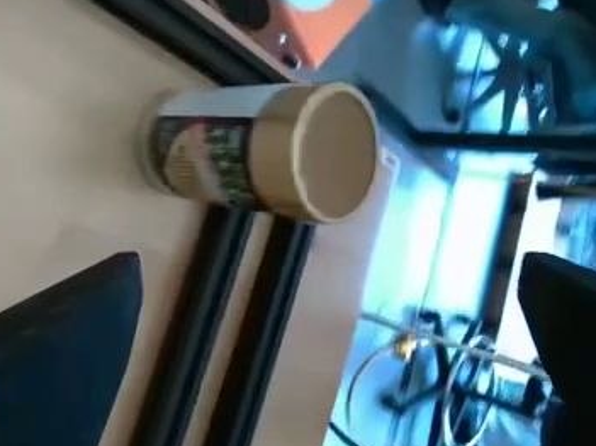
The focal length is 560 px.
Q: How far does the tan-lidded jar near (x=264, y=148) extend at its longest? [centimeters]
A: Roughly 11.6 centimeters.
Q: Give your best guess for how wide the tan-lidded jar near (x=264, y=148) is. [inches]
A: Looks like 2.1 inches.
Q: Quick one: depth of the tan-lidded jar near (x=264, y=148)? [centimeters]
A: I'd say 22.0 centimeters.
